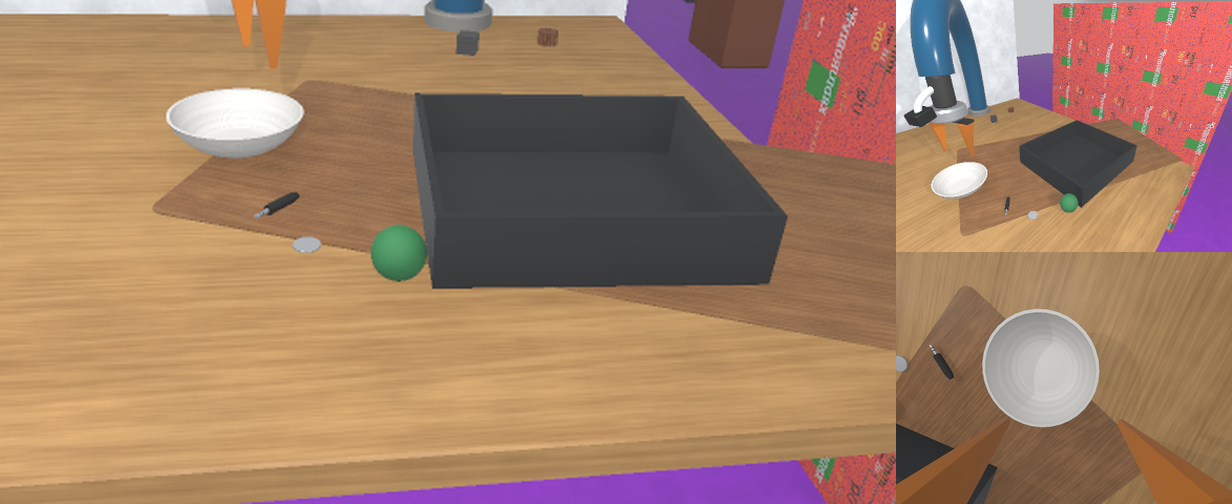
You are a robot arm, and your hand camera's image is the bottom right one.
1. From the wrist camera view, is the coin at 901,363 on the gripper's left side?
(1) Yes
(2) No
1
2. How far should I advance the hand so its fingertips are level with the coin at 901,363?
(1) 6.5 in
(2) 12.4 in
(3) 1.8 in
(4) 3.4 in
4
